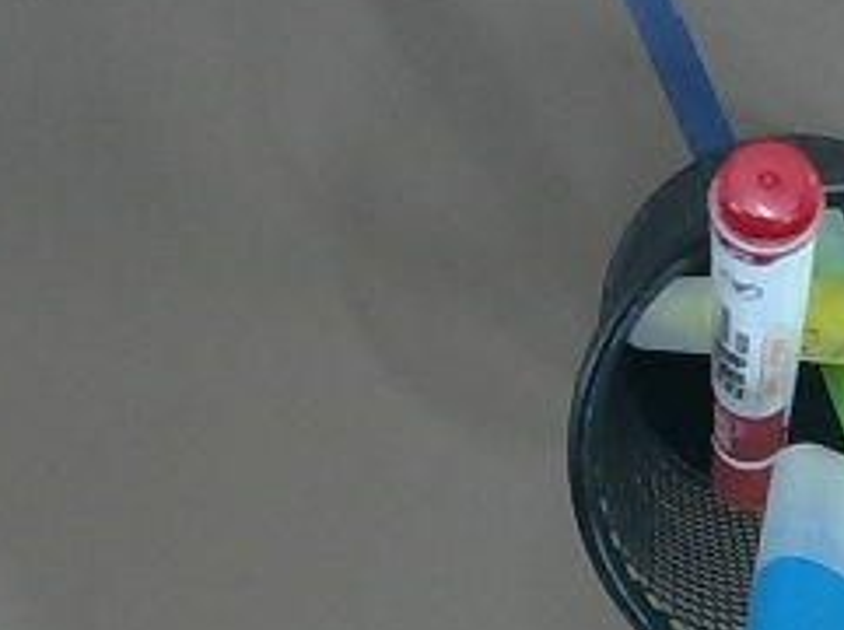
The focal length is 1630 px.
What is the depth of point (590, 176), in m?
0.352
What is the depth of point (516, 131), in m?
0.351
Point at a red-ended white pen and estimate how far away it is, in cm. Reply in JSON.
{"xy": [761, 201], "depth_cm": 22.5}
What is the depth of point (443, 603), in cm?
36.9
